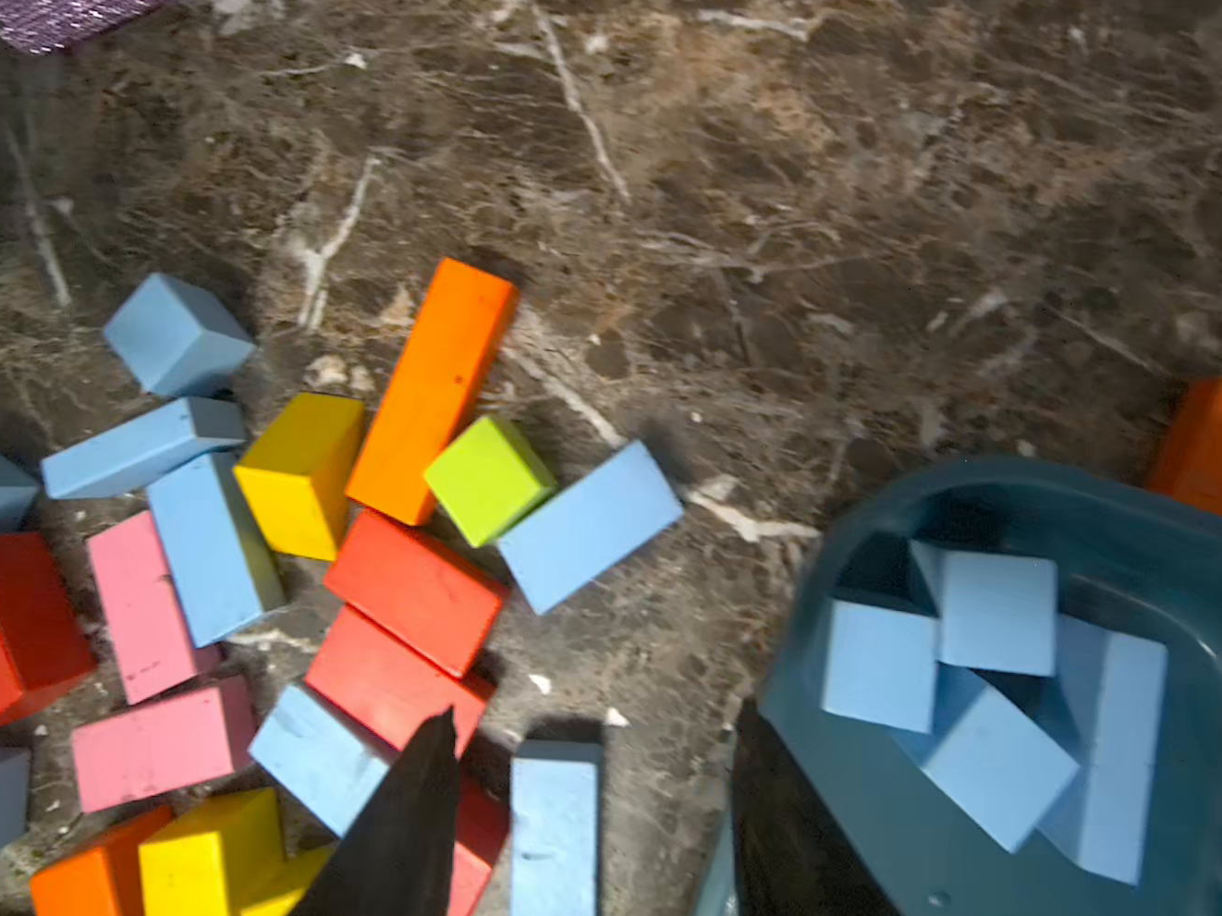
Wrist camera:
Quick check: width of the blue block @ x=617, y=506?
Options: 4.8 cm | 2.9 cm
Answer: 2.9 cm
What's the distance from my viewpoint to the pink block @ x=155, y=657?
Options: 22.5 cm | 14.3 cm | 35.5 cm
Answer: 22.5 cm
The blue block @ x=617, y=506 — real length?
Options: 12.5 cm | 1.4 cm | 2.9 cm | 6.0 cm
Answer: 6.0 cm
